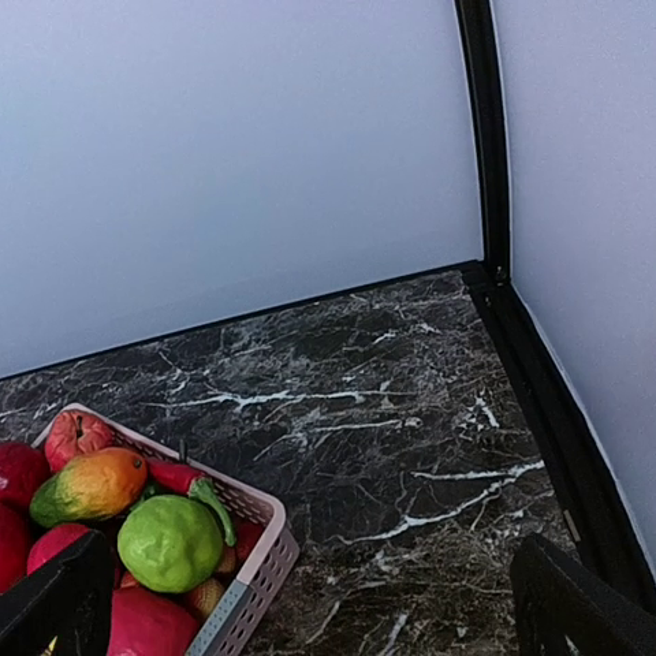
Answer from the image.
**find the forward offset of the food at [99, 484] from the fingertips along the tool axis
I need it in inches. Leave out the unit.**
6.7

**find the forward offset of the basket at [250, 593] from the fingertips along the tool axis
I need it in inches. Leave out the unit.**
4.4

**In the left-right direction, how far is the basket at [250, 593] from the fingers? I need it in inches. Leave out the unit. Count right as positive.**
-1.6

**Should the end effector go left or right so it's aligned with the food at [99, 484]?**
left

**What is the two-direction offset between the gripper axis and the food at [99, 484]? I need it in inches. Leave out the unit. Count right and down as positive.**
-6.3, 6.0

